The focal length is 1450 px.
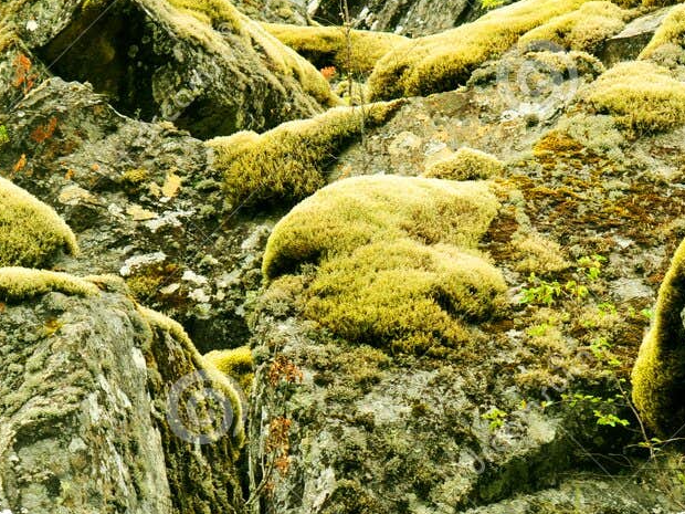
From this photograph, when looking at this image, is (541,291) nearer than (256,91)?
Yes

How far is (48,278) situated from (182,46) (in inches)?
340

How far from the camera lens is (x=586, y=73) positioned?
614 inches

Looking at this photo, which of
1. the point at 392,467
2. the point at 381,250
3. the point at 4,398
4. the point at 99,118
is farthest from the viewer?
the point at 99,118

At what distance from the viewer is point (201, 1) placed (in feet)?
61.0

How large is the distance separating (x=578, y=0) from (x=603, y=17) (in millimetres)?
1404

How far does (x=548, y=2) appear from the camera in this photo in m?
18.7

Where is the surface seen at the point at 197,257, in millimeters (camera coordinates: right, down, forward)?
(-1387, 1, 13938)

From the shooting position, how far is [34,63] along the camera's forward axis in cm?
1681

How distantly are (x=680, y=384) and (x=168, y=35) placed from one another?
8587 mm

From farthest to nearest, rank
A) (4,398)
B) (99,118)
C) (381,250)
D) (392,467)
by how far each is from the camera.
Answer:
(99,118), (381,250), (392,467), (4,398)

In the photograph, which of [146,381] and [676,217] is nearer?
[146,381]

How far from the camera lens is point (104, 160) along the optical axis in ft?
49.2

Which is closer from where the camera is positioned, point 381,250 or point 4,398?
point 4,398

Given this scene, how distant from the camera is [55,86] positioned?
15816mm

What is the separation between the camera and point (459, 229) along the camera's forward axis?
1263 centimetres

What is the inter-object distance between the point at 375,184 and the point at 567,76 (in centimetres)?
355

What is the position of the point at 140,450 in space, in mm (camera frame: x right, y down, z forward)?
(-1151, 1105, 8330)

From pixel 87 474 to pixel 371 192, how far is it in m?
5.77

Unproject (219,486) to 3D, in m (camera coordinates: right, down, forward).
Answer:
(-0.81, 1.52, 9.62)

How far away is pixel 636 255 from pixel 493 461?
9.54 feet

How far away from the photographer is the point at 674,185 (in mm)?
13219

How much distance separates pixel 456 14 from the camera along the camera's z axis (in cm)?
2228
